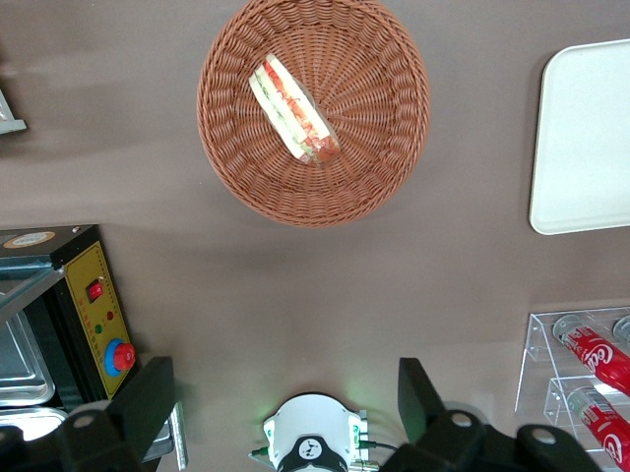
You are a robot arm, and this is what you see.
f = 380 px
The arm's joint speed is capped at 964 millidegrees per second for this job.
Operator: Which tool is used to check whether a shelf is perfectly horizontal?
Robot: a spirit level
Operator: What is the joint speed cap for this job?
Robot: The joint speed is capped at 964 millidegrees per second.
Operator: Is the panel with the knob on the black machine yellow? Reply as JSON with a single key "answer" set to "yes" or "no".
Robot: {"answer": "yes"}
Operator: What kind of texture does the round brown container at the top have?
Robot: a woven wicker texture
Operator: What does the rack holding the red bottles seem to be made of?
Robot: It seems to be made of clear plastic.
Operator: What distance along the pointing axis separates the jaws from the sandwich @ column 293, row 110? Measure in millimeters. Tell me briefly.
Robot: Around 300 mm forward.
